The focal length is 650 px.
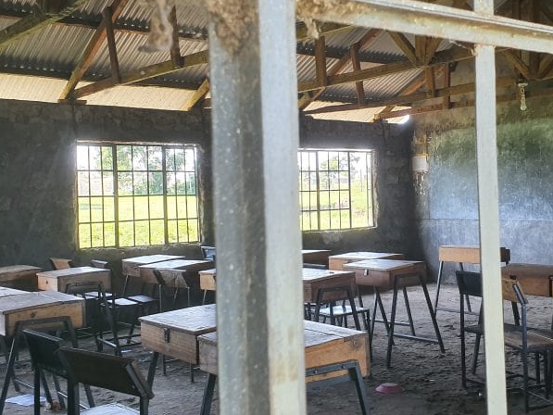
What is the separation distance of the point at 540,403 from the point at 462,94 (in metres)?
7.33

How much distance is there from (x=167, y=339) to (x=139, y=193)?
6085mm

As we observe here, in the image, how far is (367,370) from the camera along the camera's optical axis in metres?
3.46

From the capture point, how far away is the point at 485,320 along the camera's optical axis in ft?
3.66

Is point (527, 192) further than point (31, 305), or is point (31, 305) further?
point (527, 192)

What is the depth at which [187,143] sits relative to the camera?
9.90 meters

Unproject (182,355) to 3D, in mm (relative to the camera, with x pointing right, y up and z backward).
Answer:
(-509, -813, -3666)

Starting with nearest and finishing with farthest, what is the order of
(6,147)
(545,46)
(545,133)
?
(545,46)
(6,147)
(545,133)

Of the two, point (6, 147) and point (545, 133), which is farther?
point (545, 133)

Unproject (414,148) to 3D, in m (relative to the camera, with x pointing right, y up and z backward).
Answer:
(2.71, 1.16, -12.53)

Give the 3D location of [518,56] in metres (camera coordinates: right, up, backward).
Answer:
(3.45, 2.16, -8.95)

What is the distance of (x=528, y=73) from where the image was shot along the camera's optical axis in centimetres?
872

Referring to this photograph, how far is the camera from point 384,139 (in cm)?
1231

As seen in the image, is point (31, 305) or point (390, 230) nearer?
point (31, 305)

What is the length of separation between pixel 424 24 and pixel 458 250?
7.67 m

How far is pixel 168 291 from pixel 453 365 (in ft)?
15.6

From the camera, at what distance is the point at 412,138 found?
1256cm

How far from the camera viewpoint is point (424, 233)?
12.4 m

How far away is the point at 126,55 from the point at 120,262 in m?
2.97

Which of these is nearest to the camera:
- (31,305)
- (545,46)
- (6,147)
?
(545,46)

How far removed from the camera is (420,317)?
28.0 ft

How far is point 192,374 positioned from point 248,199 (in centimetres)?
535

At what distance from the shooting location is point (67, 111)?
8981 mm
